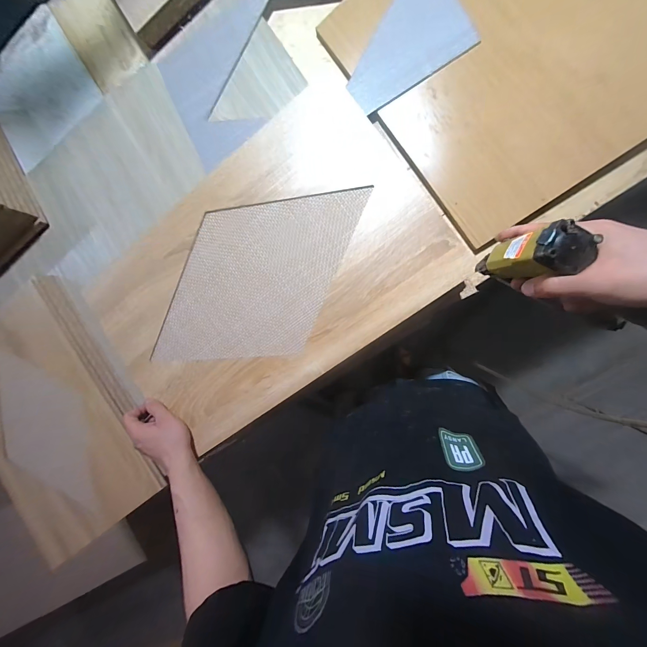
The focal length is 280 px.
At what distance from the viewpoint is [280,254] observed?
453mm

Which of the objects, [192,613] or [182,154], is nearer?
[192,613]

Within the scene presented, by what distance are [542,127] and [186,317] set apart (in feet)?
2.364

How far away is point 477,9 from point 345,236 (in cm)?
50.8

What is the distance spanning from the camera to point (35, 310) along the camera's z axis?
64.0cm

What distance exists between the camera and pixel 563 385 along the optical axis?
3.711 ft

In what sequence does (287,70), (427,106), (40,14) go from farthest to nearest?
(40,14) → (287,70) → (427,106)

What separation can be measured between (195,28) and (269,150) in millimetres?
483

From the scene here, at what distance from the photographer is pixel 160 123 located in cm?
63.3

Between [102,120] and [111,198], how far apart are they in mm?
180

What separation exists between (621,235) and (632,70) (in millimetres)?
506

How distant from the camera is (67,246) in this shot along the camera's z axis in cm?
69.0

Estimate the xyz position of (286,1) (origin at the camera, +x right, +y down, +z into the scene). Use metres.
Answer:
(-0.079, -0.690, 0.591)

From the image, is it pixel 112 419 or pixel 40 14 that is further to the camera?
pixel 40 14

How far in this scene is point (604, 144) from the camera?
0.472 m

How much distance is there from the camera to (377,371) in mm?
1108

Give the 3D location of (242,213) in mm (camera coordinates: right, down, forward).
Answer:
(-136, -184, 462)

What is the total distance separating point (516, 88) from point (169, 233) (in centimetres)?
66.8

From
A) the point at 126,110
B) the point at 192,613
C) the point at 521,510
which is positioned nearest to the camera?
the point at 521,510

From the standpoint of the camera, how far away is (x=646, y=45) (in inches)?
18.37

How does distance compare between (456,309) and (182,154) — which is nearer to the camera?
(182,154)

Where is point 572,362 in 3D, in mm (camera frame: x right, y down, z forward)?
(1044, 164, 1160)

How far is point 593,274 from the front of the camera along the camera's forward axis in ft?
0.781
